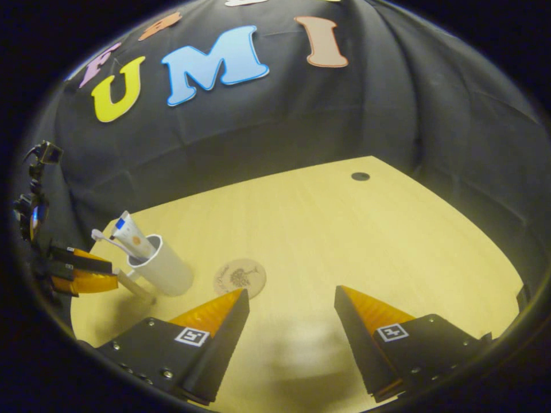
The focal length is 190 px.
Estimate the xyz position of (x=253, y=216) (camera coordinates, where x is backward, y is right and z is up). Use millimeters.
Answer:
(-409, -48, -25)

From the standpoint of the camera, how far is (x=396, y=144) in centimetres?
51.1

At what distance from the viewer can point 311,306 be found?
0.674 feet

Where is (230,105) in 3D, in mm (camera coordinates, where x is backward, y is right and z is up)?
(-462, -140, 343)

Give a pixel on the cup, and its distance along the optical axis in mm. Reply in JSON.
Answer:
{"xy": [162, 266], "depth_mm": 221}

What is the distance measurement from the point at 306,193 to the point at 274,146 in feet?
0.73

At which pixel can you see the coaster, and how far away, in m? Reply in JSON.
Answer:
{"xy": [239, 277], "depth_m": 0.264}

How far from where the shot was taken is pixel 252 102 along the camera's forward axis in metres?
0.46

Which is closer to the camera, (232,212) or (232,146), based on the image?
(232,212)

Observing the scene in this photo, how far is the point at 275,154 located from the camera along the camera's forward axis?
0.57 metres

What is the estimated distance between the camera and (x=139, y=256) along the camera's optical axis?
204 millimetres

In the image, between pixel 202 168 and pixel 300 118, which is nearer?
pixel 300 118

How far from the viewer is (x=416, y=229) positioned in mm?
263

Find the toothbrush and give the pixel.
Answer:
(100, 236)

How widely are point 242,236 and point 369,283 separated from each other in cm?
25.0

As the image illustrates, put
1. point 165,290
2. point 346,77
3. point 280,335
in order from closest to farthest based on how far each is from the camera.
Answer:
point 280,335 < point 165,290 < point 346,77

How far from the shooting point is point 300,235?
0.33 meters

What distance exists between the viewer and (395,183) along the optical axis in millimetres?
401

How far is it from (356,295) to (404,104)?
25.98 inches

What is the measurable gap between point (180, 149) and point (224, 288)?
50.3 cm
